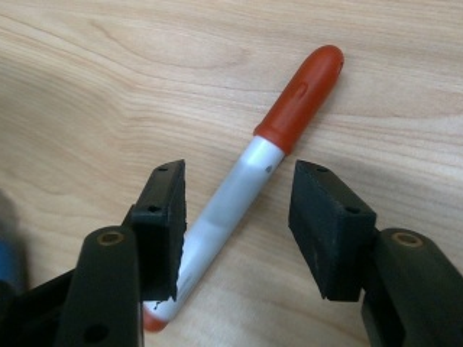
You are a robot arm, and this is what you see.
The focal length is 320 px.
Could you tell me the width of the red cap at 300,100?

1.5 cm.

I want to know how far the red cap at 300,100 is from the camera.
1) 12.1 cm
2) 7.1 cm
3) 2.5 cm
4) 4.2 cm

1

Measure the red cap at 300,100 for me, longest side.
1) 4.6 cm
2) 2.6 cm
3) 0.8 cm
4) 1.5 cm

1

